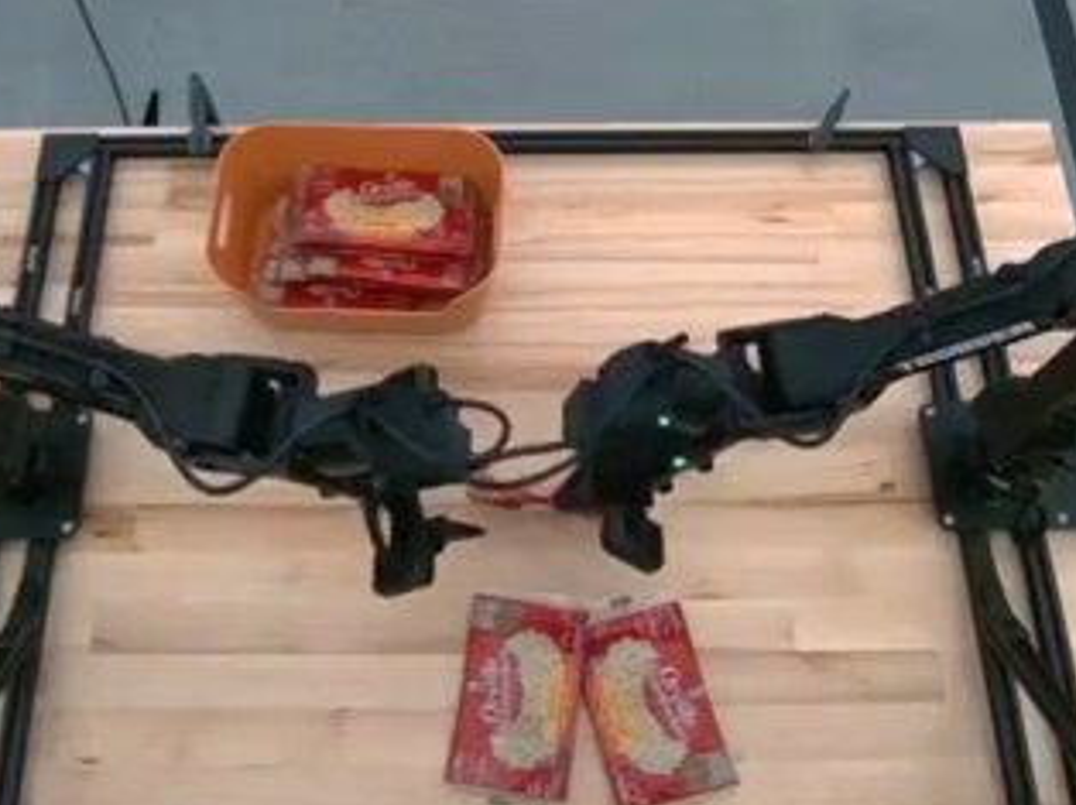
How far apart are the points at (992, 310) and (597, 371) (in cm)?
32.7
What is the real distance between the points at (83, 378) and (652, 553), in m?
0.42
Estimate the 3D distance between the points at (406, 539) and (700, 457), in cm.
23.1
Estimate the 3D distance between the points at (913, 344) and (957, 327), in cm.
3.0
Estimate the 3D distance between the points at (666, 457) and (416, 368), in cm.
21.0
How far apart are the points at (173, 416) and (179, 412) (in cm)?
0.5
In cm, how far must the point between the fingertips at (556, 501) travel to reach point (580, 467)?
4.4
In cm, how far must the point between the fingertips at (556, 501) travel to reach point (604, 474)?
7.3
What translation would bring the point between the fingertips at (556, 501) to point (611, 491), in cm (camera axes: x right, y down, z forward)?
3.9, -2.1, -7.0
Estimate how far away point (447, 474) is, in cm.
79.5
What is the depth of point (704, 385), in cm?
76.0
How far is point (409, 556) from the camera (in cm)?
80.6
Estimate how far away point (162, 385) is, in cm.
72.6
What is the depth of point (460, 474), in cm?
80.2
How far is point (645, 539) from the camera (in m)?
0.81
